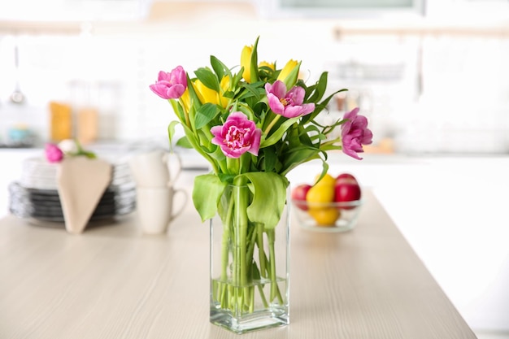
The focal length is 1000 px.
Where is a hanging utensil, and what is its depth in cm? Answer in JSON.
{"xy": [17, 89], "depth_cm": 463.6}
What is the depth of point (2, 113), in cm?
462.2
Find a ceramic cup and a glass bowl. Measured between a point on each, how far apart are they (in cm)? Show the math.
Ceramic cup: at (155, 168), depth ≈ 205.3 cm
Glass bowl: at (327, 215), depth ≈ 215.3 cm
Offset in the image plane ≈ 37.4 cm
Depth offset = 215.3 - 205.3 = 10.0 cm
Distance = √(offset in the image plane² + depth offset²) = √(37.4² + 10.0²) = 38.7 cm
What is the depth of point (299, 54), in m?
4.41
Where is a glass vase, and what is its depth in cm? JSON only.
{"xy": [249, 267], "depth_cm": 153.4}
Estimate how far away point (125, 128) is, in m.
4.64
